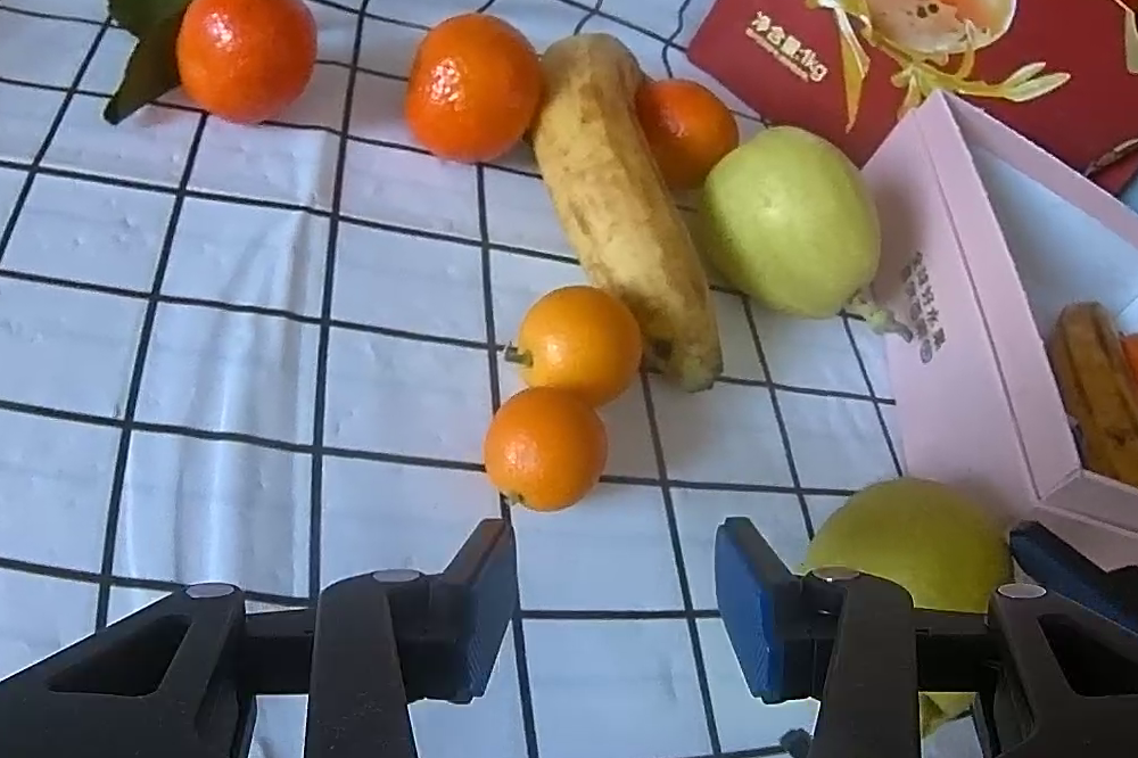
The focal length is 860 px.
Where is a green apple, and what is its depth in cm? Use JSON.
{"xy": [789, 221], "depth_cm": 26.4}
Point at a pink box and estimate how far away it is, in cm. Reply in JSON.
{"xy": [974, 310], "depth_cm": 27.1}
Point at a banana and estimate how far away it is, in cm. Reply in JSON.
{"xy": [627, 207], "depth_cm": 24.8}
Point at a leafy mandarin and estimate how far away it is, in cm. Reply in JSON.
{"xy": [246, 48], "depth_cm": 22.3}
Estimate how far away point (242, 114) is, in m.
0.238
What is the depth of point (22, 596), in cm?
14.1
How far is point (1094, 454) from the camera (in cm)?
31.8
